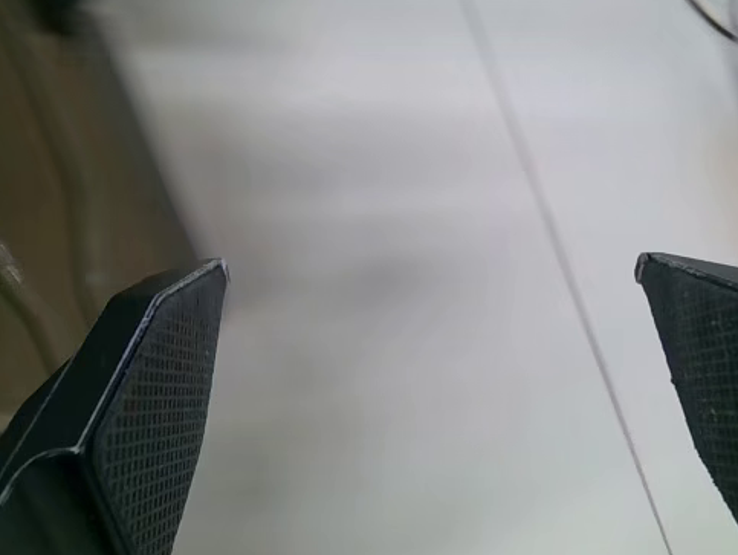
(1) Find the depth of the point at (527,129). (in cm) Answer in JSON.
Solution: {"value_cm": 34.1}
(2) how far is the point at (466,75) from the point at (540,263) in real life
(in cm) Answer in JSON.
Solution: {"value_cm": 11.0}
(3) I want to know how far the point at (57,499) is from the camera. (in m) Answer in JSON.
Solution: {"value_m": 0.058}
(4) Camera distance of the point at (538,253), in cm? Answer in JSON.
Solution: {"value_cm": 31.2}
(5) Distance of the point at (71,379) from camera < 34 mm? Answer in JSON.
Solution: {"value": false}
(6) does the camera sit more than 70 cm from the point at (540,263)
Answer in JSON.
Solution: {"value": false}
